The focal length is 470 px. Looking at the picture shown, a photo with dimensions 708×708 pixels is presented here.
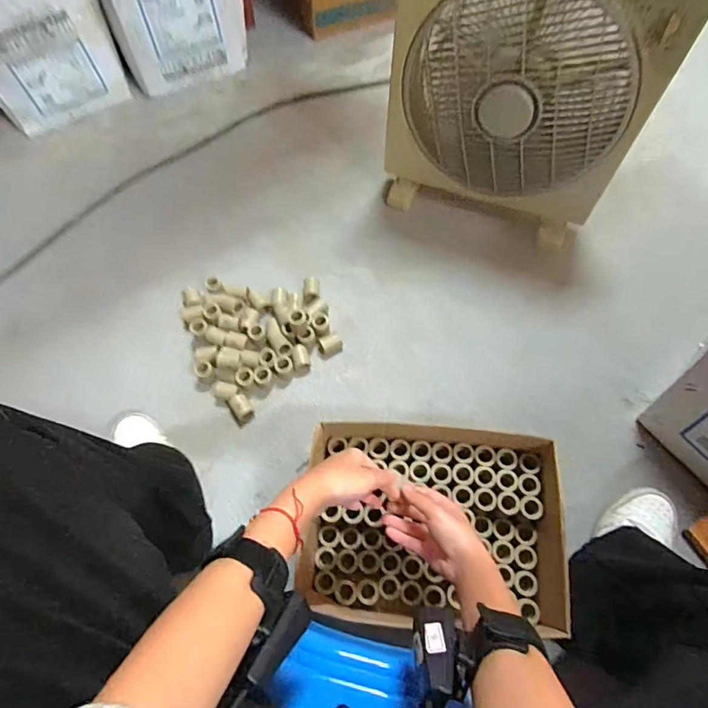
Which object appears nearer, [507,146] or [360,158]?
[507,146]

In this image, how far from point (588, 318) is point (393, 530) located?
0.502 metres

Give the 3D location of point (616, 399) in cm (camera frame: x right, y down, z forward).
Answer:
(40.0, 6.9, 71.9)

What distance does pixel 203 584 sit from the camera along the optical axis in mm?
301

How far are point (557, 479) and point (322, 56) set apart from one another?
1.035m

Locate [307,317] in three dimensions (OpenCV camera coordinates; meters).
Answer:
(-0.075, -0.059, 0.762)

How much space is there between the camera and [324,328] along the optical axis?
787 mm

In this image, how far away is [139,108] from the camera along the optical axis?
3.418 ft

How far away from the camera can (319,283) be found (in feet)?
2.730

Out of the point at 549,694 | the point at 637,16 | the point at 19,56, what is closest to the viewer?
the point at 549,694

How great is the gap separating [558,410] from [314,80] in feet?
2.873

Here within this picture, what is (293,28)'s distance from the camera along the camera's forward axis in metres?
1.137

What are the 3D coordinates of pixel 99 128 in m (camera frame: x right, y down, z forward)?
(-0.554, -0.489, 1.024)

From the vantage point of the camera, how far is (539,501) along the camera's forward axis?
604 mm

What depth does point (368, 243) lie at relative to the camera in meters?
0.869

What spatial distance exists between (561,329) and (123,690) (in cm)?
73.1

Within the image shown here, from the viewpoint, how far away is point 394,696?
1.413 ft

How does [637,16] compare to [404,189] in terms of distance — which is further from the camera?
[404,189]

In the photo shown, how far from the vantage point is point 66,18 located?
0.881 metres

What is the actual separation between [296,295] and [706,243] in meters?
0.681

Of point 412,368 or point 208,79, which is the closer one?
point 412,368

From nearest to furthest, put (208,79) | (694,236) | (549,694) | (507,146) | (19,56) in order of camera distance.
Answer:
(549,694)
(507,146)
(694,236)
(19,56)
(208,79)

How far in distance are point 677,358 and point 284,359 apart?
0.652 meters
